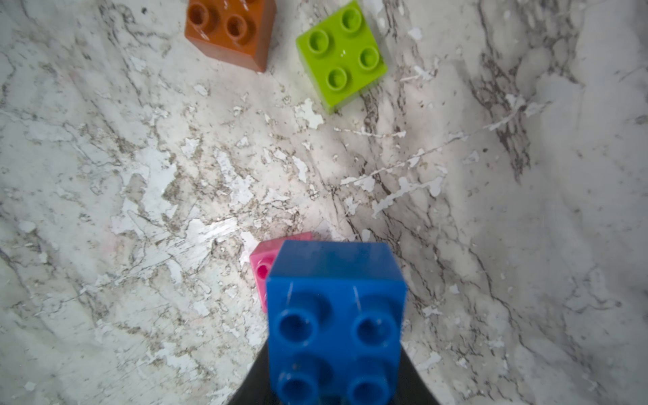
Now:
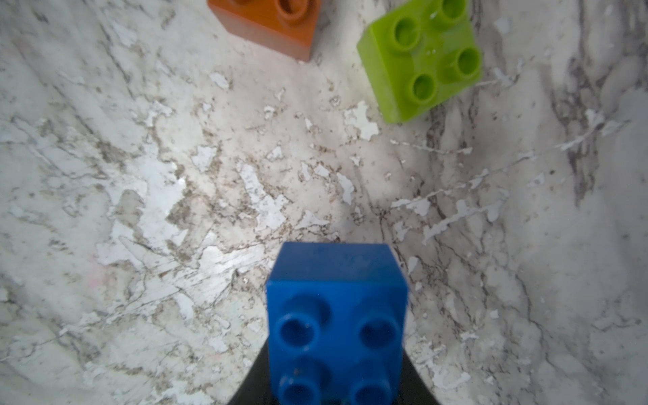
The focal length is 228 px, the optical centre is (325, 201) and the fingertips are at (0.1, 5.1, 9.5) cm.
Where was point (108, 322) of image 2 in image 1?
[116, 284]
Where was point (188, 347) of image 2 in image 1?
[176, 310]
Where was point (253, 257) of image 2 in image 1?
[228, 228]
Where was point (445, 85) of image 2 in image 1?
[359, 78]
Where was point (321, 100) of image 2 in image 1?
[276, 100]
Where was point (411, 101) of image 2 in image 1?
[329, 89]
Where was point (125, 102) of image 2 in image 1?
[136, 109]
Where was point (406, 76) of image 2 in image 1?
[323, 72]
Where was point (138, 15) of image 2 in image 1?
[147, 50]
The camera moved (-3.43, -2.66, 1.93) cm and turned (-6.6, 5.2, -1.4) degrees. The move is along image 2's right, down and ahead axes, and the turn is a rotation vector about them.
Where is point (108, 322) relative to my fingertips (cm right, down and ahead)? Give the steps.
Same point in image 1: (116, 284)
Lens distortion: small
With the camera's turn undone = (116, 284) rotated by (6.6, -5.2, 1.4) degrees = (81, 256)
Shift in y = 256 - 322 = -66 px
Pixels from centre = 256 - 201 = 55 px
Depth = (focal length * move down - pixels from centre * move ahead) / shift = (228 * (-2.66) - 55 * 1.93) / (-66) = (-606.48 - 106.15) / (-66) = -712.63 / (-66) = 10.8 cm
Right of the camera ≈ -10.4 cm
Down from the camera ≈ 5.4 cm
From the fingertips = (right, down, depth) - fingertips = (-10.4, 5.4, 10.8) - (0.1, 5.1, 9.5) = (-10.5, 0.3, 1.3) cm
Between the fingers? no
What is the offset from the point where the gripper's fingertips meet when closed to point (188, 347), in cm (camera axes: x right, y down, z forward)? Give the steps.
Same point in image 1: (176, 310)
Lens distortion: small
With the camera's turn undone = (176, 310) rotated by (6.6, -5.2, 1.4) degrees = (150, 281)
Shift in y = 281 - 347 = -66 px
Pixels from centre = 281 - 201 = 80 px
Depth = (focal length * move down - pixels from centre * move ahead) / shift = (228 * (-2.66) - 80 * 1.93) / (-66) = (-606.48 - 154.4) / (-66) = -760.88 / (-66) = 11.5 cm
Right of the camera ≈ -7.0 cm
Down from the camera ≈ 6.9 cm
From the fingertips = (right, down, depth) - fingertips = (-7.0, 6.9, 11.5) - (0.1, 5.1, 9.5) = (-7.1, 1.8, 2.0) cm
Between the fingers? no
